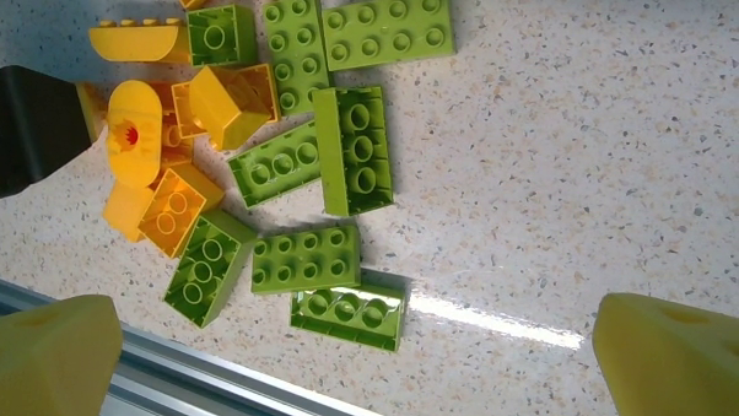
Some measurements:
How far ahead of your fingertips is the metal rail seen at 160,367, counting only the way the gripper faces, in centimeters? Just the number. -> 16.0
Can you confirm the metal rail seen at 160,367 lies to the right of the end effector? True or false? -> false
